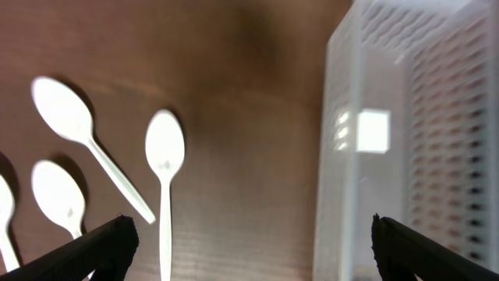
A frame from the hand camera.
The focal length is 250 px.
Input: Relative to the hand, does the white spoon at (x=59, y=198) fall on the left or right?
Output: My answer: left.
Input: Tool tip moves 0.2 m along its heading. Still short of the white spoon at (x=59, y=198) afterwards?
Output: Nope.
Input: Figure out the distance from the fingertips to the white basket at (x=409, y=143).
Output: The gap is 0.279 m.
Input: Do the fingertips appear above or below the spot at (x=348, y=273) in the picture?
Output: In the picture, the fingertips are above the spot at (x=348, y=273).
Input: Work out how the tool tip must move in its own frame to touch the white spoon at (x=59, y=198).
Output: The TCP reaches the white spoon at (x=59, y=198) after a tool-frame translation of 0.184 m to the left, 0.084 m down and 0.121 m forward.
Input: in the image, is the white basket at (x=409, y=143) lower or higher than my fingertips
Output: In the image, the white basket at (x=409, y=143) appears higher than the fingertips.
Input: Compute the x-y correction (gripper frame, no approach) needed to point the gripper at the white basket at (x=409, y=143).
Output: It's 0.188 m to the right and 0.062 m down in the gripper's frame.
